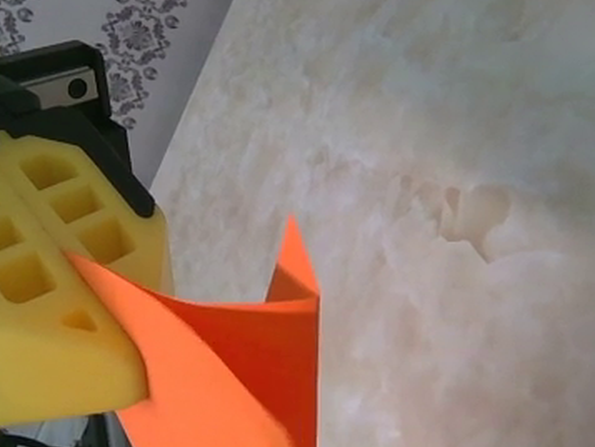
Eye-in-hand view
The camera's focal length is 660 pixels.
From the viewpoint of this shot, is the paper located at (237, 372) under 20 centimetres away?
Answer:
Yes.
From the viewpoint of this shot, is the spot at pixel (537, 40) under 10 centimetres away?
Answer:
No.
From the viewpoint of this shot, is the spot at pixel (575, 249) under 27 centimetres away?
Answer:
Yes.
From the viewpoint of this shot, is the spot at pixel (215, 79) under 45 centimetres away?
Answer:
No.
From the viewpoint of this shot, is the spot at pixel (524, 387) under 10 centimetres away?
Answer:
No.
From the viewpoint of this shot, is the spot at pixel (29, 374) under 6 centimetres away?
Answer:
No.
